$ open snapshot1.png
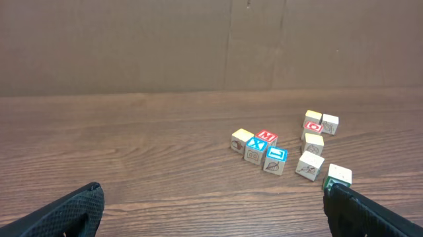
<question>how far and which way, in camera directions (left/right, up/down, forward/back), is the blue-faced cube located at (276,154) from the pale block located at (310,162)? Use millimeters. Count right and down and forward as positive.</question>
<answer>(-50, -10, +10)</answer>
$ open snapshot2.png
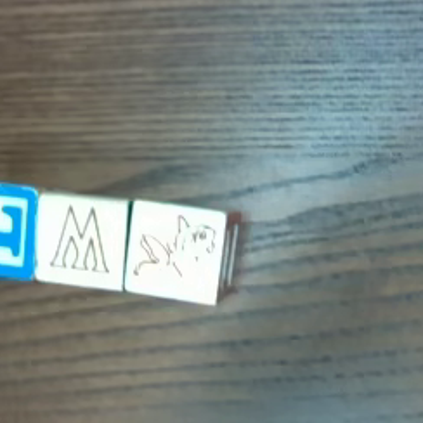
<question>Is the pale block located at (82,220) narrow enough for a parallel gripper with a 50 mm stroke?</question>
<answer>Yes.</answer>
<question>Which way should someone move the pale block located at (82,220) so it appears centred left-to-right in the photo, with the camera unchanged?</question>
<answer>right</answer>
